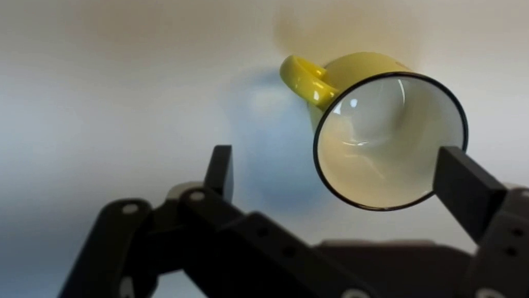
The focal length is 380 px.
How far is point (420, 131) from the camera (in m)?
0.271
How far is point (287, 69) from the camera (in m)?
0.232
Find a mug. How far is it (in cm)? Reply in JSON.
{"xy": [385, 113], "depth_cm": 29.6}
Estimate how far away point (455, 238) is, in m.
0.351
